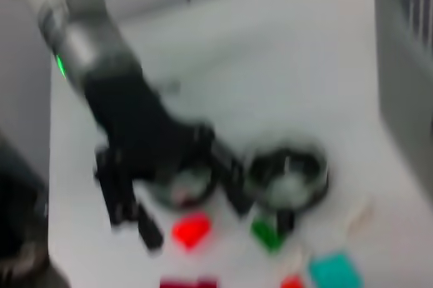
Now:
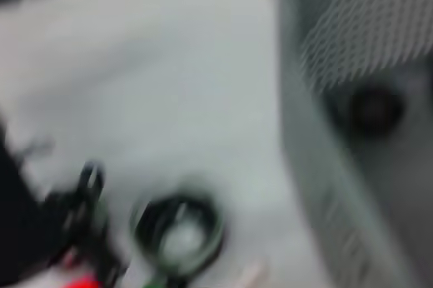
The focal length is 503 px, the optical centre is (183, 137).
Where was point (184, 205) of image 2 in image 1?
[288, 158]
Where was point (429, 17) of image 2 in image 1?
out of view
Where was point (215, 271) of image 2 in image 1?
[321, 211]
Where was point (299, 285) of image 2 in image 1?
[404, 221]
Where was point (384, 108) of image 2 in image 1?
out of view
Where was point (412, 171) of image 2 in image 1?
out of view
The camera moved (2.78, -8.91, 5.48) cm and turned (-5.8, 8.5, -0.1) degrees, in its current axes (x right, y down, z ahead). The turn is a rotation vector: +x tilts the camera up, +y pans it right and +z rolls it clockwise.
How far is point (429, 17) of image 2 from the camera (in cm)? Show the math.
Same point in image 1: out of view, so can't triangulate
Depth ~ 44.7 cm
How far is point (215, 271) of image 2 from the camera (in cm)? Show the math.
Same point in image 1: (321, 211)
Lens distortion: small
Corrected for the turn = (321, 211) rotated by (5.8, -8.5, 0.1) degrees = (242, 158)
Disparity in y = 158 - 271 = -113 px
Pixels from centre = 158 - 137 = 21 px
Depth = (focal length * move down - pixels from centre * move ahead) / disparity = (503 * (-8.91) - 21 * 5.48) / (-113) = (-4481.73 - 115.08) / (-113) = -4596.81 / (-113) = 40.7 cm
